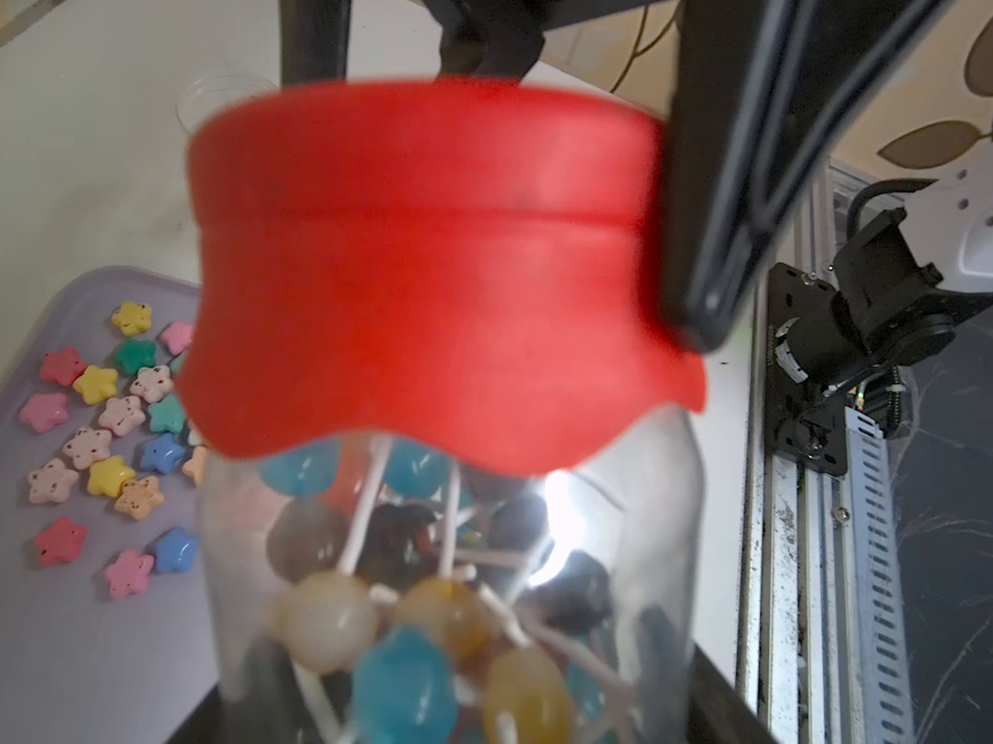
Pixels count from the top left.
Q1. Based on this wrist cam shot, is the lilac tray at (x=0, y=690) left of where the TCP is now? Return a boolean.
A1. true

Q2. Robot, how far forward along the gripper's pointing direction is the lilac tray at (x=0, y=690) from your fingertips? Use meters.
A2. approx. 0.091 m

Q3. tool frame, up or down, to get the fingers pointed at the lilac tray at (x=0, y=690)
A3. down

